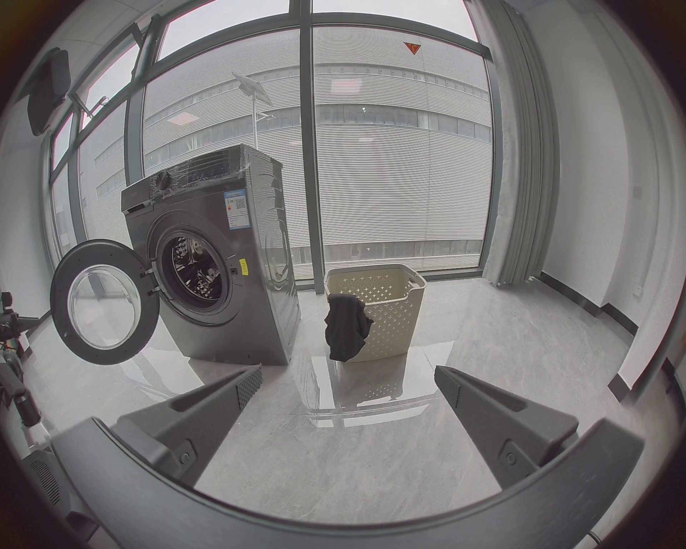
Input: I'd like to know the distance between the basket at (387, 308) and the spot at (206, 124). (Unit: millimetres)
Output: approx. 1635 millimeters
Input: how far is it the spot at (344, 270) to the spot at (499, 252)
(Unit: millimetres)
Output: approx. 1244 millimeters
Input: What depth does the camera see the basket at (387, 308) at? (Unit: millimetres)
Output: approx. 642 millimeters
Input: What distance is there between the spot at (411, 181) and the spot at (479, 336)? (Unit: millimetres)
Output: approx. 1074 millimeters
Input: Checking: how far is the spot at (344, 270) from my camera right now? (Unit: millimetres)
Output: approx. 829 millimeters
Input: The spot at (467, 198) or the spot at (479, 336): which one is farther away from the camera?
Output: the spot at (467, 198)
